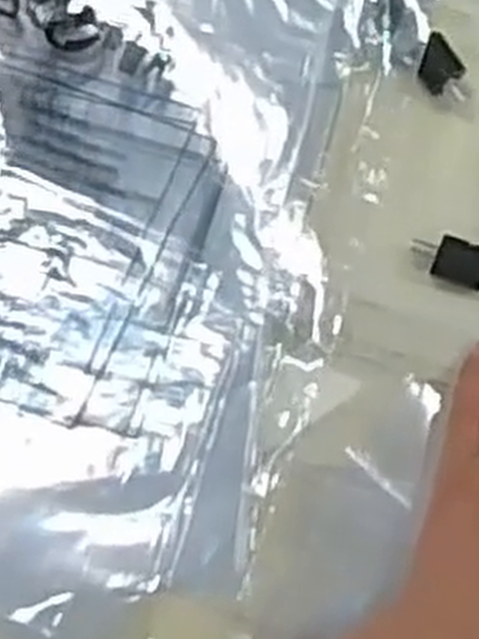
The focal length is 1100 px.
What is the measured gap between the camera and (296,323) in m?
0.48

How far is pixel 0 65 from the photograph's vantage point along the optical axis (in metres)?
0.53

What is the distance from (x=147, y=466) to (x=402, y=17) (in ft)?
0.74

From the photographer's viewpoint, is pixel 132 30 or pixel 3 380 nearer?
pixel 3 380

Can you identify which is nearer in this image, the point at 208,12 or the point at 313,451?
the point at 313,451

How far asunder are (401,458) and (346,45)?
0.609 ft

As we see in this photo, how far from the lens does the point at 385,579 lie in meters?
0.46

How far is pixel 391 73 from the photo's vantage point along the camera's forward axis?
49.6 centimetres

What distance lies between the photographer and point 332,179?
0.50m

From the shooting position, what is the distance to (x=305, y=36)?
50.8cm

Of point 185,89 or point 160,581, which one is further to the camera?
point 185,89

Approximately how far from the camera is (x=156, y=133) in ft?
1.70

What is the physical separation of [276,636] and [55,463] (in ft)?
0.38

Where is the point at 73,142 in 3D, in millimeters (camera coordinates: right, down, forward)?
(-78, -83, 513)

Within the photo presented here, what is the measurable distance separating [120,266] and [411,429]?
0.14 m

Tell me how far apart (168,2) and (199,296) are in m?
0.15

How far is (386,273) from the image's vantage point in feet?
1.62

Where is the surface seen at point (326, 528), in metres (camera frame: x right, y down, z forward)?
(0.036, 0.086, 0.462)

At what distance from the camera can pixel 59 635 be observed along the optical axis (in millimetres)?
451

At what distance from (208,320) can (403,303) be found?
87mm

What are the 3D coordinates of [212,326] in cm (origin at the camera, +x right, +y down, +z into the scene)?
(-1.2, 0.3, 48.6)
